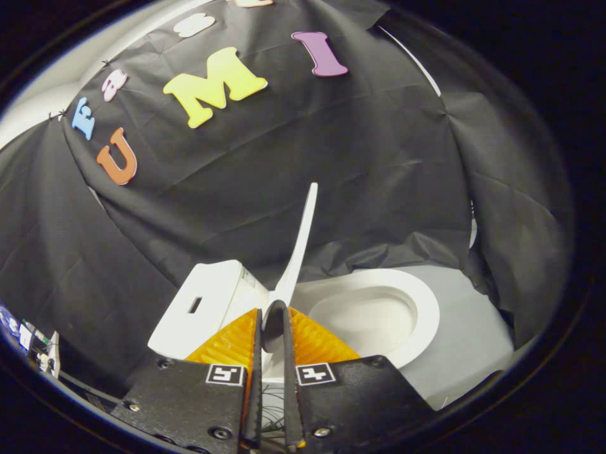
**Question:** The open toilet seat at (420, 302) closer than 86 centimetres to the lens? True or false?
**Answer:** true

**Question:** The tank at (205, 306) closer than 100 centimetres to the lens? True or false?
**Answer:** true

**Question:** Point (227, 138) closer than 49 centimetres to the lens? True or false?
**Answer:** false

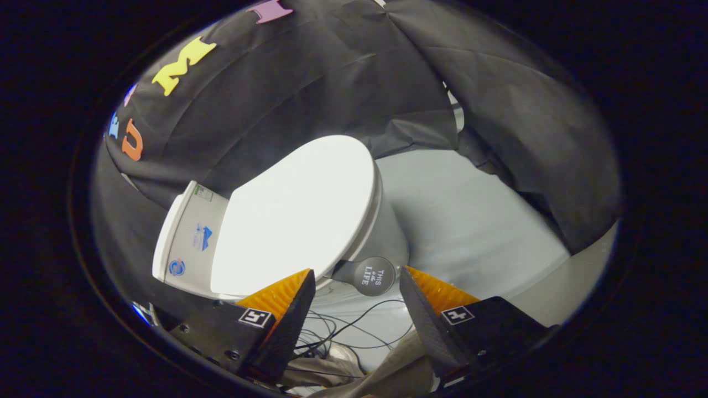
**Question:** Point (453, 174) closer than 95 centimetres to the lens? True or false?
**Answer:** true

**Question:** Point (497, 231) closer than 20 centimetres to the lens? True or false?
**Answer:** false

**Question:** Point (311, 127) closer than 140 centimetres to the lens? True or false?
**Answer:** true

